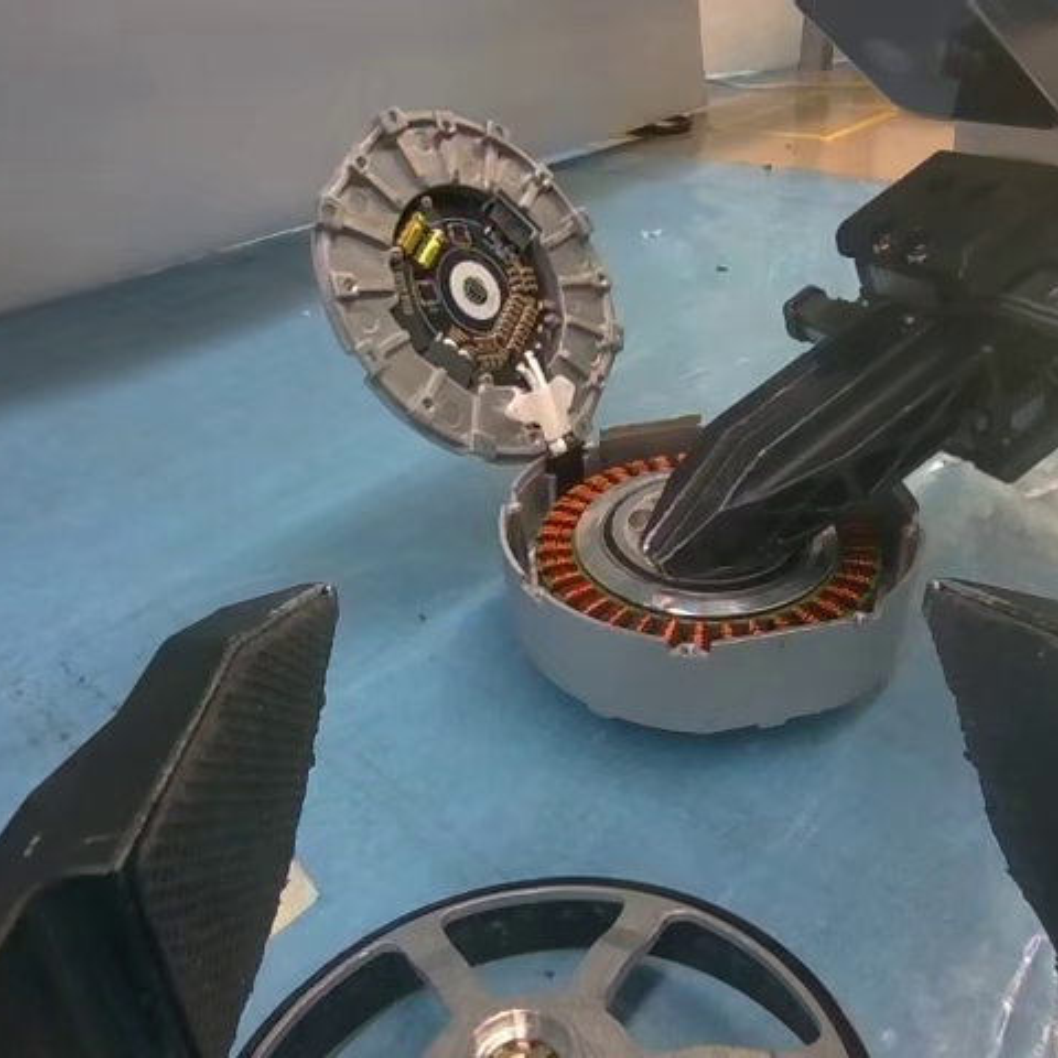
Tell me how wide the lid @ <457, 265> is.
about 9.1 centimetres
